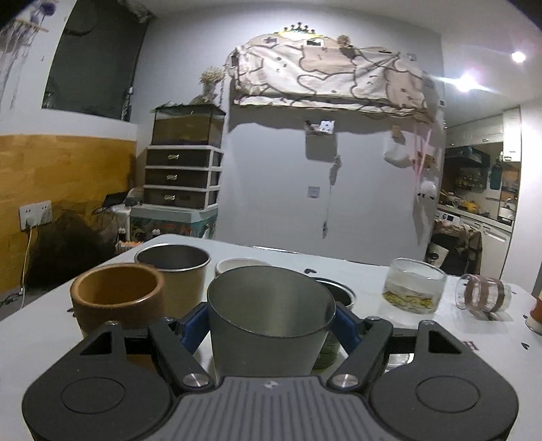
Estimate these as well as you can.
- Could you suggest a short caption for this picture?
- Robot gripper reaching for a cup on a table
- The spot at pixel [295, 139]: more than 0.53 meters from the lens or not?
- Yes
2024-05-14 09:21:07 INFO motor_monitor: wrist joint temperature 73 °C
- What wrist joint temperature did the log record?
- 73 °C
- Please tell me the depth of the spot at pixel [102, 205] as seen from the camera. Tell me briefly.
- I'd say 1.013 meters.
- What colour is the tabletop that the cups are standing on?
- The tabletop is white.
- How far into the scene is the grey metal cup at pixel [268, 322], counting from the camera? Tell me briefly.
- Somewhere near 0.177 meters.
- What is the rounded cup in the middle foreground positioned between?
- Two dark gripper fingers
- What distance separates the spot at pixel [103, 213] from the camera? Tell me briefly.
- It's about 0.952 meters away.
